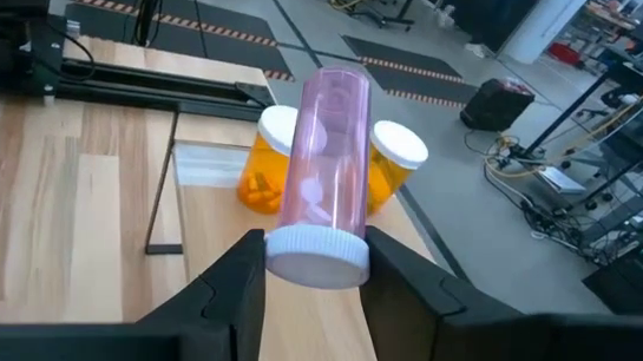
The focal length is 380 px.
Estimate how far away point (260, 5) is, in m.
3.468
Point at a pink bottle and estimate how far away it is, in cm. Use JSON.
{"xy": [316, 248], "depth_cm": 8.7}
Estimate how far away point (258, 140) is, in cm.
24.8
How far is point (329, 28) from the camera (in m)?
3.703
